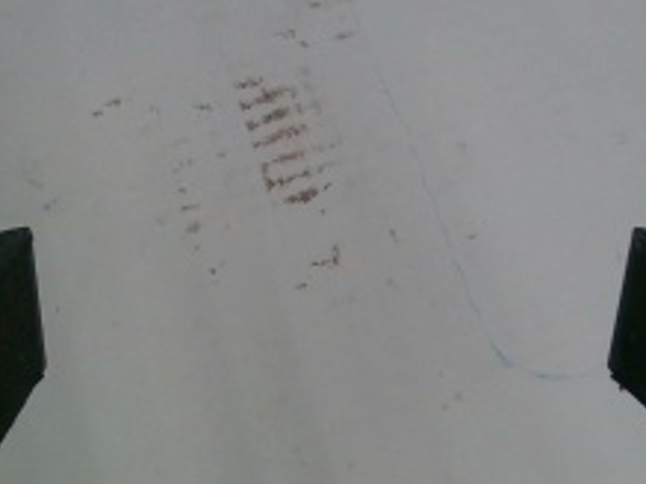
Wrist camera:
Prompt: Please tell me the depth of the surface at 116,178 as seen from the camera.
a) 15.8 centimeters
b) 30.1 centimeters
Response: b) 30.1 centimeters

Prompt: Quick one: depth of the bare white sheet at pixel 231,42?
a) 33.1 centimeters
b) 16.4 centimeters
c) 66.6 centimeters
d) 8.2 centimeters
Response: a) 33.1 centimeters

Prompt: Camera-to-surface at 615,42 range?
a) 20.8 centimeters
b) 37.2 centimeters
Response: b) 37.2 centimeters

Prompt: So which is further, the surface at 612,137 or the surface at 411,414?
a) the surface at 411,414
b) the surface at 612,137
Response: b) the surface at 612,137

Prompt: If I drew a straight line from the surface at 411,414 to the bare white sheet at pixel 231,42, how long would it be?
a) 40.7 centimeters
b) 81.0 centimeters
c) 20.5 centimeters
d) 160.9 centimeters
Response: c) 20.5 centimeters

